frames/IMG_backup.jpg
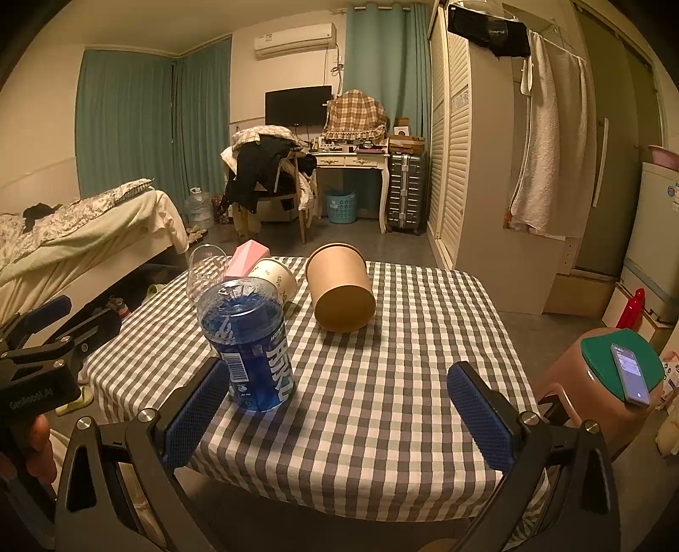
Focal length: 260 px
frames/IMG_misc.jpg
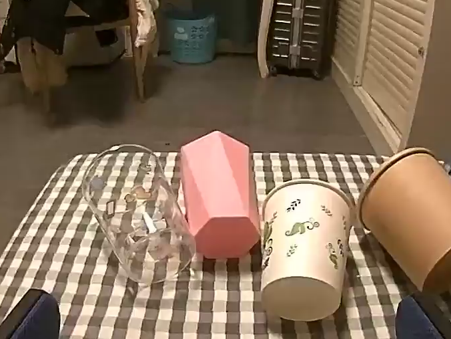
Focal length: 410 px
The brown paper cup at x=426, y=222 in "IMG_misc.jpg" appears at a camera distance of 26.7 centimeters.
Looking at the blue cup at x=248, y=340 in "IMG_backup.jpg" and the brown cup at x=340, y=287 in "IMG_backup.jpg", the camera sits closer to the blue cup.
